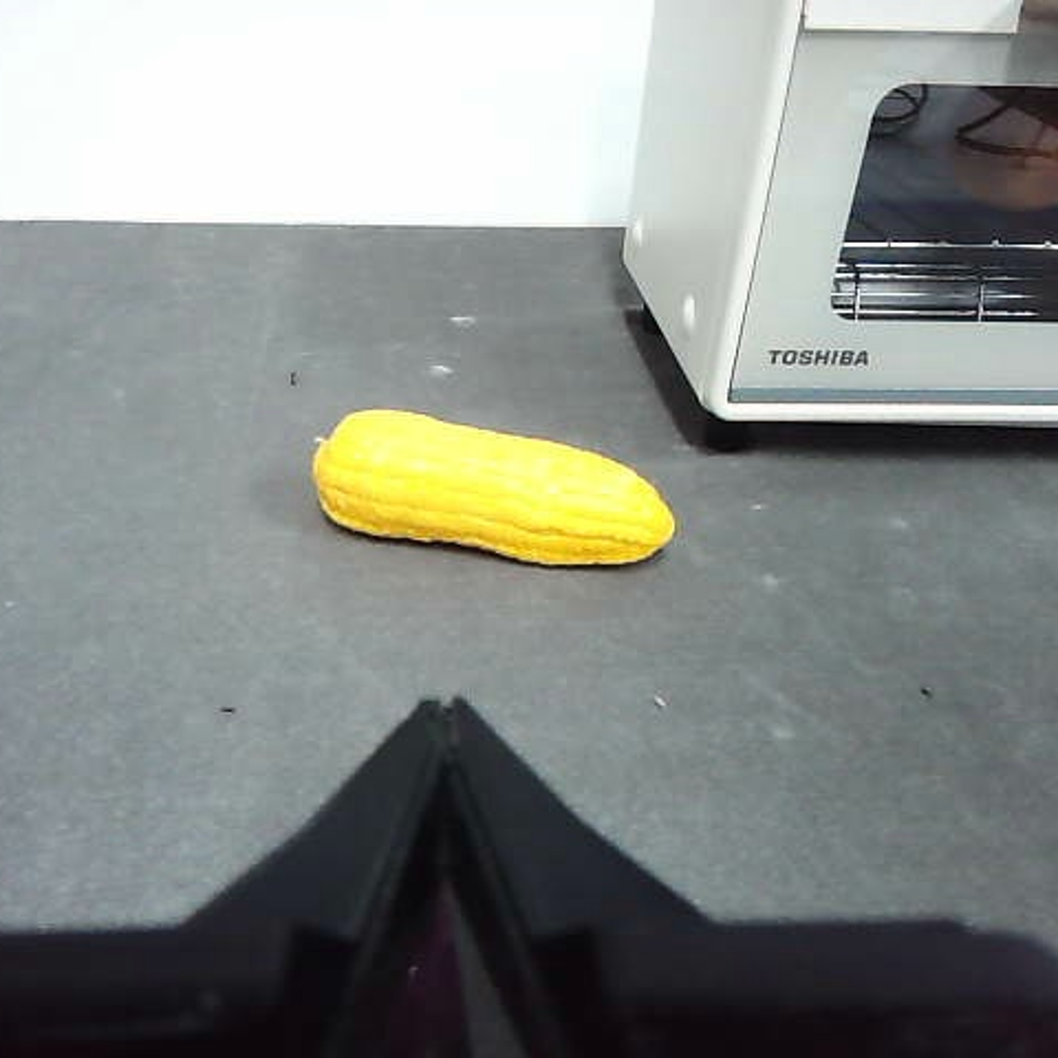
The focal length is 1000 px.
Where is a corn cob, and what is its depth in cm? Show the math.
Position in the image: (490, 488)
Endpoints: (312, 461), (677, 522)
Size in pixels = √((677 − 312)² + (522 − 461)²) = 370 px
Actual size ≈ 13.7 cm
Depth = focal length × actual size ÷ size in pixels = 1000 × 13.7 ÷ 370 = 37.0 cm
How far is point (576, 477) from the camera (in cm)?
35.6
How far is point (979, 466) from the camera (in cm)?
44.3
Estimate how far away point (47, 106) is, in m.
0.68
